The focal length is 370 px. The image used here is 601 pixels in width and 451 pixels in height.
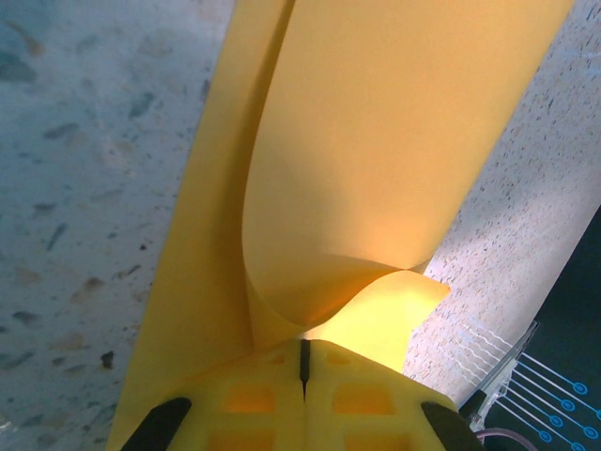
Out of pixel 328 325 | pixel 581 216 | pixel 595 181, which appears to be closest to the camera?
pixel 328 325

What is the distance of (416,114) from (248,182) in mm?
46

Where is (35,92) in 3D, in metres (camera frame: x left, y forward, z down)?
(0.027, 0.036, -0.013)

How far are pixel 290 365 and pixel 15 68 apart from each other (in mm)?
65

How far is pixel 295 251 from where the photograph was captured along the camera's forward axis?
7.6 centimetres

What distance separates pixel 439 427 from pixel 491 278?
0.598ft

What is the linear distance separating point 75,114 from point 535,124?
0.161 meters

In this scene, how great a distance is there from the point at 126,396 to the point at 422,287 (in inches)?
3.79

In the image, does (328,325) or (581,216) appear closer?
(328,325)

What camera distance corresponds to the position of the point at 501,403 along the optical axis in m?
0.626

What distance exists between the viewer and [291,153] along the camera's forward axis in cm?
6.4

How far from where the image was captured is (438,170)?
10.3cm

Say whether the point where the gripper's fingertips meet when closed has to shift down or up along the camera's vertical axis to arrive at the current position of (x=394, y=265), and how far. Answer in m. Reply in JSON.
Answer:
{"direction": "up", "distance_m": 0.022}

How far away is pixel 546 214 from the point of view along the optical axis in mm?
240

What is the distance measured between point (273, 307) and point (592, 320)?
24.68 inches

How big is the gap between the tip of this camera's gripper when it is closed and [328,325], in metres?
0.011

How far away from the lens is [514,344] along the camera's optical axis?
490 millimetres

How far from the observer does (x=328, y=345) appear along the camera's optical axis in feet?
0.280

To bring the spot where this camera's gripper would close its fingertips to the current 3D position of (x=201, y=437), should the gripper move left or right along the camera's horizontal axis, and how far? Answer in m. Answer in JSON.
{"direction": "left", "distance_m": 0.016}

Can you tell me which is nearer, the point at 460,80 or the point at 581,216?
the point at 460,80

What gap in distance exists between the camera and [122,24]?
3.9 cm

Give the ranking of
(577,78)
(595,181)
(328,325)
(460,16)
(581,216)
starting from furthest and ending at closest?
1. (581,216)
2. (595,181)
3. (577,78)
4. (328,325)
5. (460,16)

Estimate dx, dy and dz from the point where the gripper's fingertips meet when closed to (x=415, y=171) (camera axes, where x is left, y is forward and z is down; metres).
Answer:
(-0.029, 0.001, -0.048)

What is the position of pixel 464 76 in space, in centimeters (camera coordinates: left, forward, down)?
(-4.1, 9.1, -3.7)

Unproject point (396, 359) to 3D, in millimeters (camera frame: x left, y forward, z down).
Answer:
(-38, 144, 53)

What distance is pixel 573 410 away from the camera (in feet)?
1.821

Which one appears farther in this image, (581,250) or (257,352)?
(581,250)
